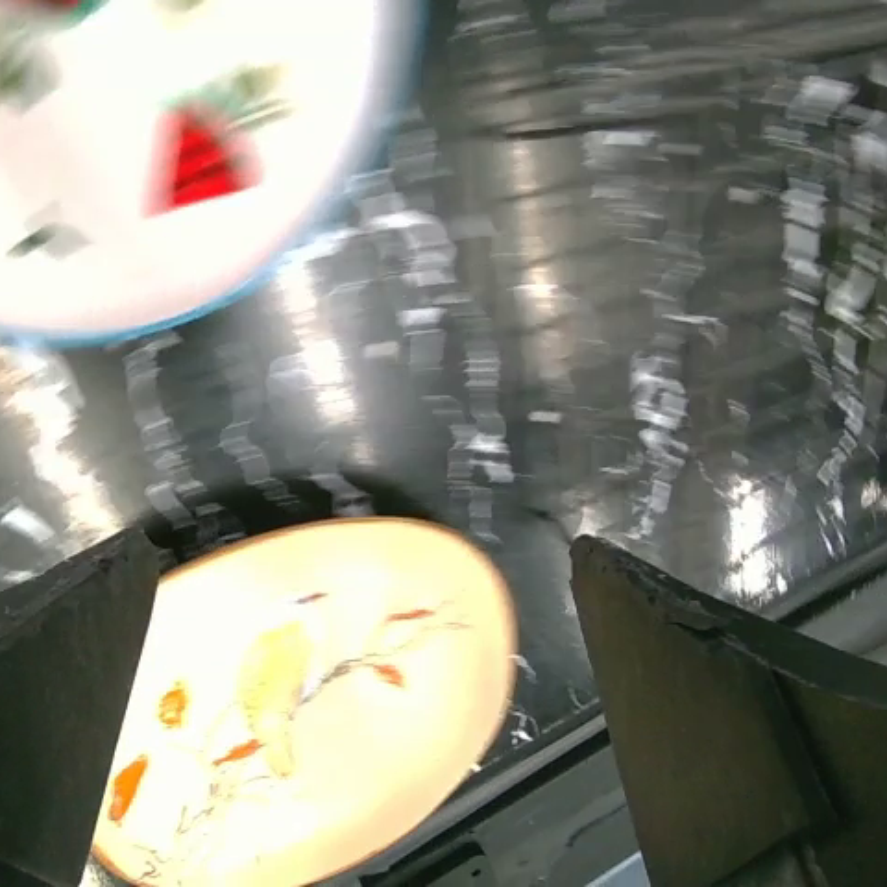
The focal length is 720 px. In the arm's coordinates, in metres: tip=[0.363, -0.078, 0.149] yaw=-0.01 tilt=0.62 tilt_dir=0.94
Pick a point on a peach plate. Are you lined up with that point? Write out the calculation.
Peach plate: pixel (318, 703)
Where the gripper would land if it went straight down: (230, 379)
Gap right in the image ≈ 0.030 m
Gap up in the image ≈ -0.156 m
Image right, in the arm's axes = (cos(yaw), sin(yaw)) = (cos(-0.01), sin(-0.01)) = (1.000, -0.010)
Image up, in the arm's axes = (-sin(yaw), cos(yaw)) = (0.010, 1.000)
Move = gap right × image right + gap up × image up = 0.030 × (1.000, -0.010) + (-0.156) × (0.010, 1.000) = (0.028, -0.156) m
Target = tip + move = (0.363, -0.078) + (0.028, -0.156) = (0.391, -0.234) m
Length of the move = √(0.028² + (-0.156)²) = 0.158 m
Lined up (within 0.02 m)? 0.158 ≥ 0.02, so no
